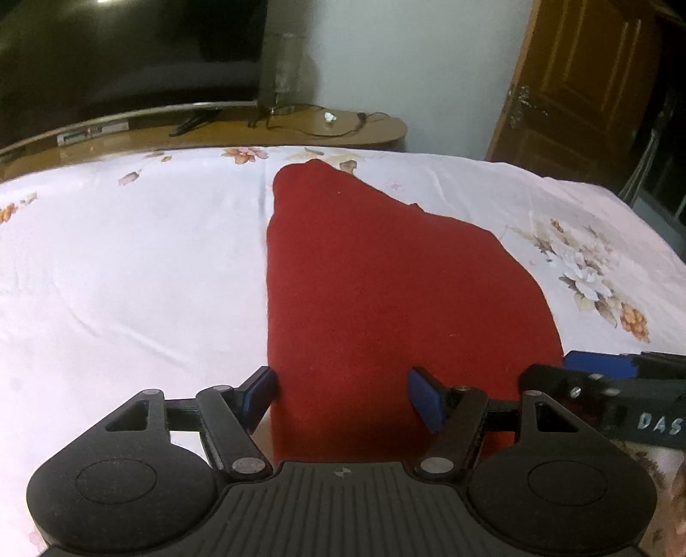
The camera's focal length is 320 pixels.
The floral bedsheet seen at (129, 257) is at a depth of 9.4 in.
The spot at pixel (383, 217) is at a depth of 8.5 in.
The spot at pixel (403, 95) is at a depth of 40.2 in.
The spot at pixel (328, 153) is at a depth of 17.6 in.
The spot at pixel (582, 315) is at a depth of 11.2 in.
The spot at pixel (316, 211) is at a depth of 8.1 in.
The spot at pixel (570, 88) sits 34.0 in from the camera.
